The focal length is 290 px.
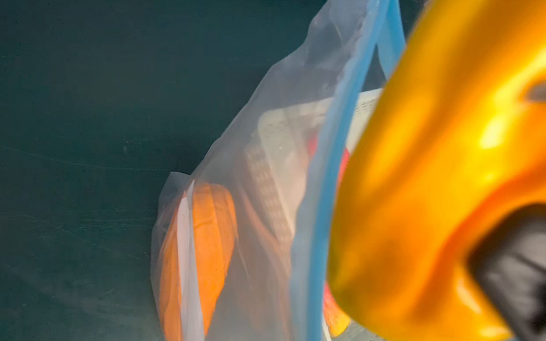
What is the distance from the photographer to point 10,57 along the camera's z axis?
31.0 cm

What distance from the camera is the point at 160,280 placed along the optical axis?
309 millimetres

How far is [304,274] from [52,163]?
306 mm

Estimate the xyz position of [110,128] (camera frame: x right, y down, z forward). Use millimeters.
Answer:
(-157, -37, 330)

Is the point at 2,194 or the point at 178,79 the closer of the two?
the point at 2,194

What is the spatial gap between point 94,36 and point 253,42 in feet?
0.546

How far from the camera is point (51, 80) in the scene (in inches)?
12.52

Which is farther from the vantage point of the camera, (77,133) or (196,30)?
(196,30)

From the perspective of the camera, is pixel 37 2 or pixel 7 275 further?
pixel 37 2

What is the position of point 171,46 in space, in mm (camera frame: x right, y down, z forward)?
(-108, -126, 365)

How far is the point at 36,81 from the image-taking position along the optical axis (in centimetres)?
31.4

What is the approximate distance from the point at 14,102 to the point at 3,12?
74mm

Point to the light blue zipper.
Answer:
(324,187)

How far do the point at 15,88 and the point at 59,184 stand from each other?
0.084 m

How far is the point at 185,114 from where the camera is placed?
0.360 metres

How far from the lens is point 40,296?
11.40 inches

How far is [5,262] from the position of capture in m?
0.285

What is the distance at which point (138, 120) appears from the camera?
0.340 metres
